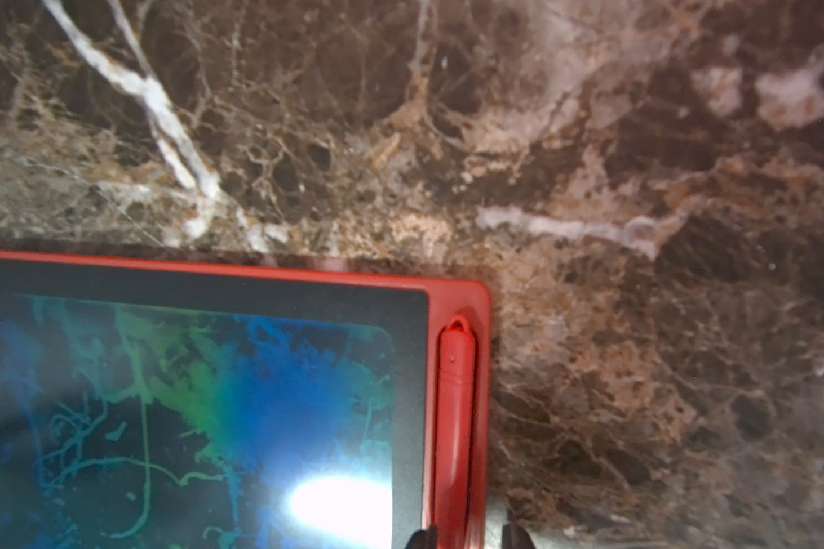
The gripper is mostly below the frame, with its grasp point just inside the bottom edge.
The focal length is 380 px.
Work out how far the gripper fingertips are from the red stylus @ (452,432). 3 cm
